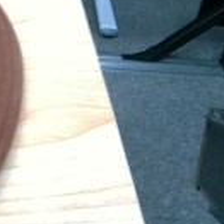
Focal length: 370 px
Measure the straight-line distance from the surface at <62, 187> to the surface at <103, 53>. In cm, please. 125 centimeters.
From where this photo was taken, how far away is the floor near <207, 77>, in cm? 138 centimeters.
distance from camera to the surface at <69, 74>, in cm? 22 centimeters.
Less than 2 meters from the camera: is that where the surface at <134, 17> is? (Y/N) Y.
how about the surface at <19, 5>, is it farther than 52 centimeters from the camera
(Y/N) N.
